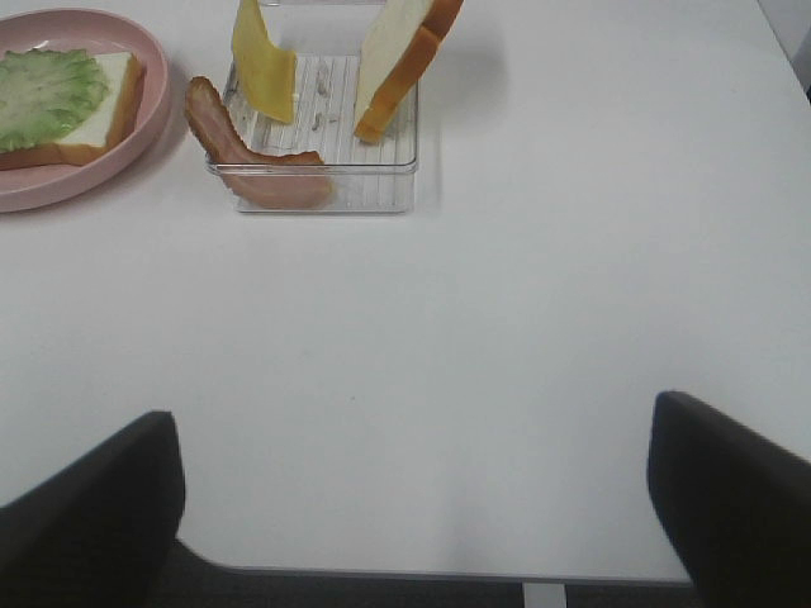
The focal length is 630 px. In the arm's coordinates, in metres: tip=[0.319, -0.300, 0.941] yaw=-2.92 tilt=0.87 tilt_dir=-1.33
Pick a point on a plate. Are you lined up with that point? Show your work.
Plate: pixel (75, 184)
Spot straight below the gripper: (404, 557)
Offset right in the image ≈ -0.218 m
Offset up in the image ≈ 0.230 m
Image right, in the arm's axes = (cos(yaw), sin(yaw)) = (cos(-2.92), sin(-2.92)) = (-0.976, -0.220)
Image up, in the arm's axes = (-sin(yaw), cos(yaw)) = (0.220, -0.976)
Move = offset right × image right + offset up × image up = -0.218 × (-0.976, -0.220) + 0.230 × (0.220, -0.976) = (0.263, -0.177) m
Target = tip + move = (0.319, -0.300) + (0.263, -0.177) = (0.582, -0.477) m
Distance to move = √(0.263² + (-0.177)²) = 0.317 m
Lined up (within 0.02 m)? 0.317 ≥ 0.02, so no
